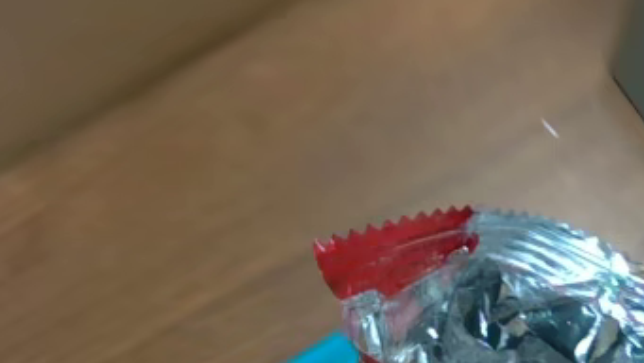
Question: please estimate depth for the spot at pixel [244, 276]
(Unit: centimeters) Answer in a sentence.
Answer: That's 36.9cm.

Question: What distance is the spot at pixel [293, 106] from the camera at (centimeters)? Tell me briefly.
Answer: Roughly 40.0cm.

Question: What distance separates the spot at pixel [97, 345] from the camera (centimeters)? Tell me briefly.
Answer: Approximately 38.5cm.

Question: I'd like to know how much farther the spot at pixel [297, 55] is than the spot at pixel [626, 59] from where the camera is. (Unit: centimeters) Tell me briefly.
Answer: Roughly 10.1cm.

Question: What's the straight distance from the spot at pixel [626, 59] over to the spot at pixel [276, 165] (centimeters)? Tell me briefly.
Answer: approx 21.0cm

Question: How far does the spot at pixel [233, 127] lie from the point of view of this shot (centimeters)? Tell me briefly.
Answer: Approximately 41.0cm.

Question: Report the depth value at the spot at pixel [276, 165]. (Unit: centimeters) Answer in a sentence.
Answer: That's 38.9cm.

